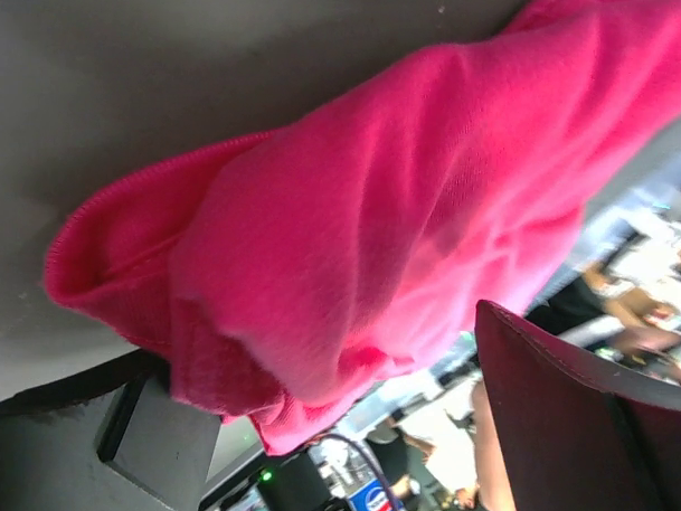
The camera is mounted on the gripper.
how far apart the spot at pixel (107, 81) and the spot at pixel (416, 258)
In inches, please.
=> 3.2 inches
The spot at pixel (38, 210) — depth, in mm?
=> 76 millimetres
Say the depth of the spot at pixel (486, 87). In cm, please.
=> 8.4 centimetres
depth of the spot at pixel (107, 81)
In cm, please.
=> 6.5 centimetres
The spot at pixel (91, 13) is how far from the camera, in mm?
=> 57 millimetres
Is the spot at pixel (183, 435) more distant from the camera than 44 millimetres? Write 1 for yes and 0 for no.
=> 1
